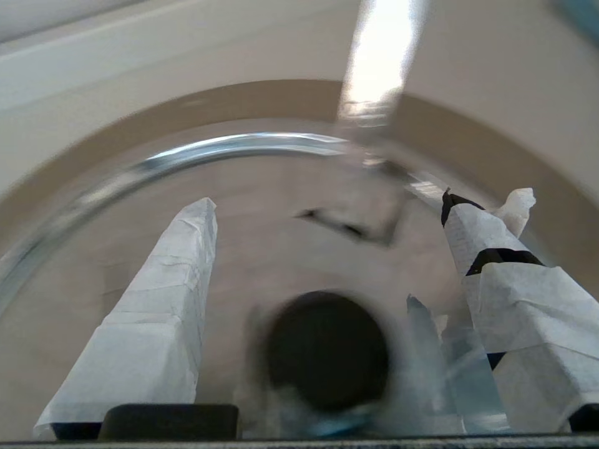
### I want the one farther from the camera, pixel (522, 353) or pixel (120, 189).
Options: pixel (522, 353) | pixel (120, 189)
pixel (120, 189)

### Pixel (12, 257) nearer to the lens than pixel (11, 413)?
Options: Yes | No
No

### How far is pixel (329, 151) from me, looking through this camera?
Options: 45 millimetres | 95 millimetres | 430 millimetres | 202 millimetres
202 millimetres

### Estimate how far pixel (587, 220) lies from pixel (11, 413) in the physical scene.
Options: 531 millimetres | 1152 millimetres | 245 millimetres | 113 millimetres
245 millimetres

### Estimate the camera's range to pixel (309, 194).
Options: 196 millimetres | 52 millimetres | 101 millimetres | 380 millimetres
196 millimetres

